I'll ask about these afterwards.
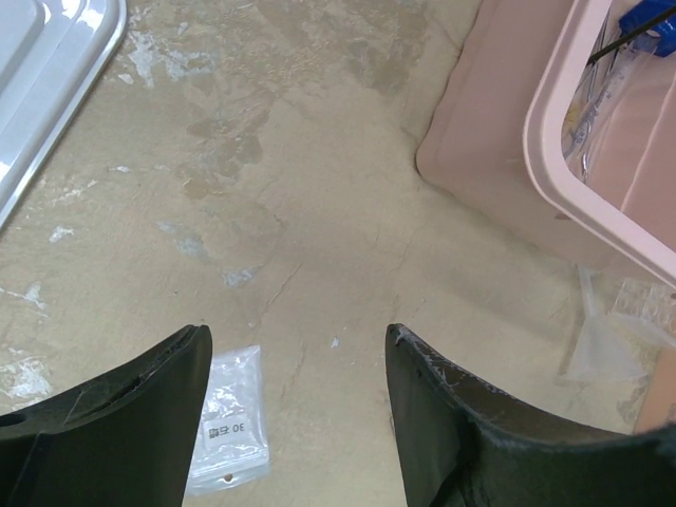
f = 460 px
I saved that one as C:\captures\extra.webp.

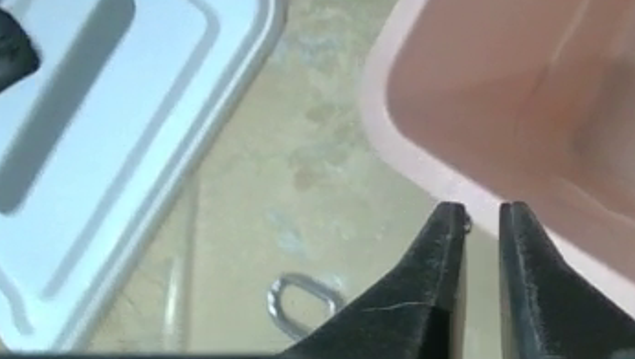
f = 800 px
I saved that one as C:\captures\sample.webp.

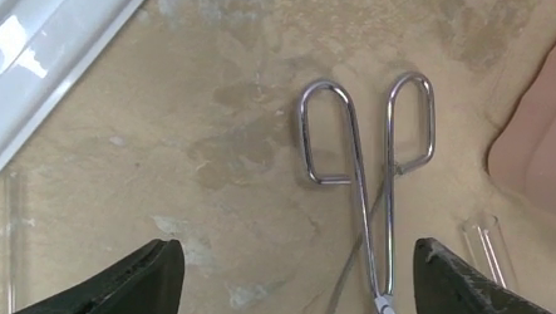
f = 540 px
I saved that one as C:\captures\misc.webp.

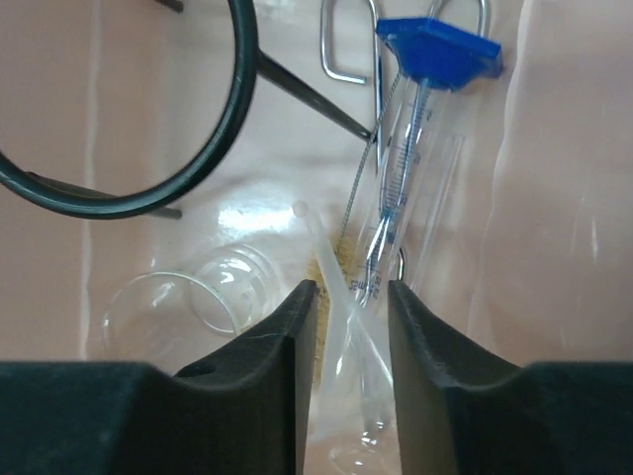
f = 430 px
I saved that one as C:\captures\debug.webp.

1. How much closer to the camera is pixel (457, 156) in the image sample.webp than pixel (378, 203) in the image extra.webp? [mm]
70 millimeters.
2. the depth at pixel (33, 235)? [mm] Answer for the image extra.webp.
249 millimeters.
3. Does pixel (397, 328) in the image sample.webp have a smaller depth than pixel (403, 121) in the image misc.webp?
Yes.
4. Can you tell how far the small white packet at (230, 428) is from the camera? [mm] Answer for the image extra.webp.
302 millimeters.
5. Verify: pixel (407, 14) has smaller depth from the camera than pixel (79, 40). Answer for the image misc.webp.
No.
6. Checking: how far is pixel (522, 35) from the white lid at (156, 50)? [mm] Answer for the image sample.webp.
280 millimeters.
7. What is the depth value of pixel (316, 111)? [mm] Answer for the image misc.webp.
259 millimeters.
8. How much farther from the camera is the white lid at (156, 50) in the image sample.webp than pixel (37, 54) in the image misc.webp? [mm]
313 millimeters.
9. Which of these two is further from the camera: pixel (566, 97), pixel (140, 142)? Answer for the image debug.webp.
Pixel (140, 142).
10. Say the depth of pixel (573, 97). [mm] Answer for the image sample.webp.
352 millimeters.
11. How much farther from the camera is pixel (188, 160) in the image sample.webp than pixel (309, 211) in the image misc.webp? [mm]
237 millimeters.
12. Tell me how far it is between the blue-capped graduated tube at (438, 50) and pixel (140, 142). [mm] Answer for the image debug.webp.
149 millimeters.
